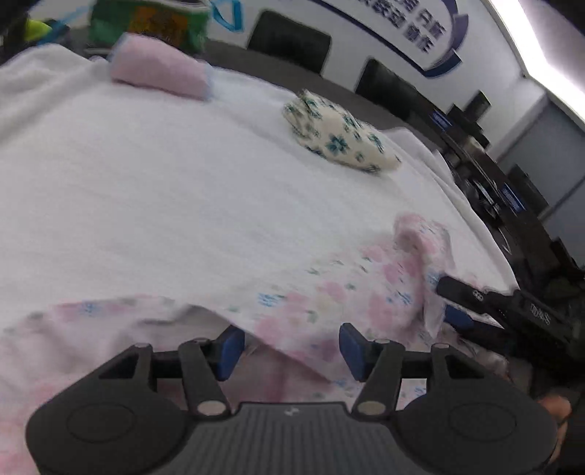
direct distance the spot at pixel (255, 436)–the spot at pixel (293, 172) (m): 0.302
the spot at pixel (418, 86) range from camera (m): 2.425
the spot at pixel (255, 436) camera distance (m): 0.050
